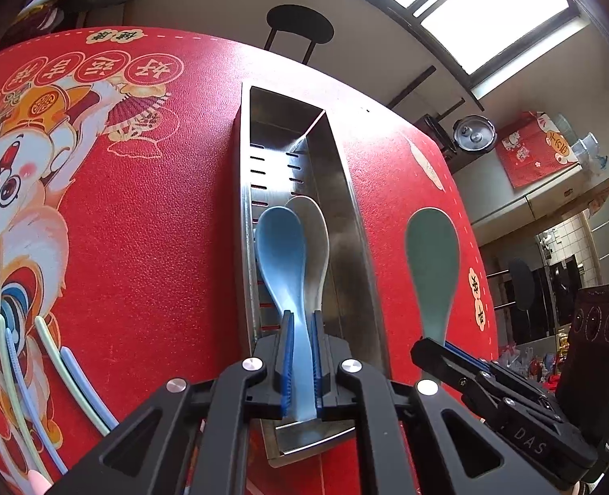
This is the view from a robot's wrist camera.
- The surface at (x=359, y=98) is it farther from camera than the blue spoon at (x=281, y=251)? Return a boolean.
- True
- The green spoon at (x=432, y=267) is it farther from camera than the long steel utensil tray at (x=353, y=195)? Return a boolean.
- False
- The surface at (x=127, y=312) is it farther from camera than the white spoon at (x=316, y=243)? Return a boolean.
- False
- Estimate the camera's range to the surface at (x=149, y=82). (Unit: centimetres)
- Roughly 17.9 centimetres.
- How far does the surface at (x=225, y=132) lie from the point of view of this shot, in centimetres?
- Roughly 20.5 centimetres.
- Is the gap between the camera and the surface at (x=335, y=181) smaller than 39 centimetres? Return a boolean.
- True
